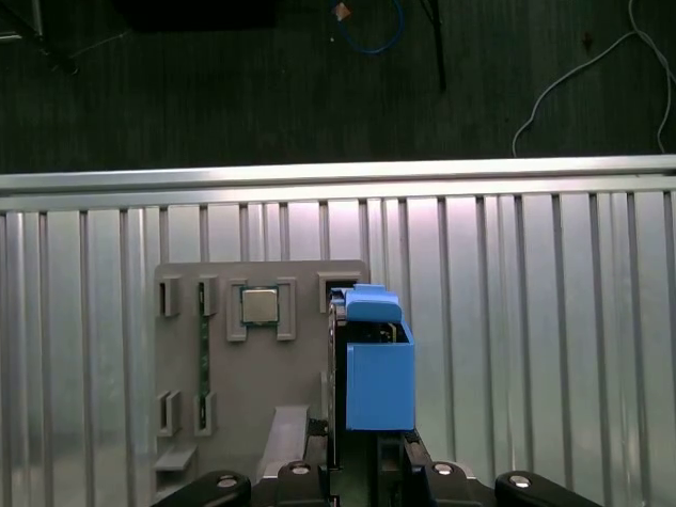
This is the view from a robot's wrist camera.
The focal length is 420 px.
larger camera distance the small square silver chip at pixel (260,306) or the disk at pixel (378,359): the small square silver chip
the slatted metal bench at pixel (550,338) observed depth: 424 millimeters
how much farther pixel (538,37) is than pixel (484,171): 861 millimeters
the grey fixture tray at pixel (262,371) distance from lens: 405 millimeters
true distance the disk at pixel (378,359) to pixel (139,381): 364 millimeters
nearer the camera, pixel (487,420) or pixel (176,74): pixel (487,420)
pixel (279,334) camera distance: 399 millimeters
pixel (139,381) z-depth: 408 millimeters
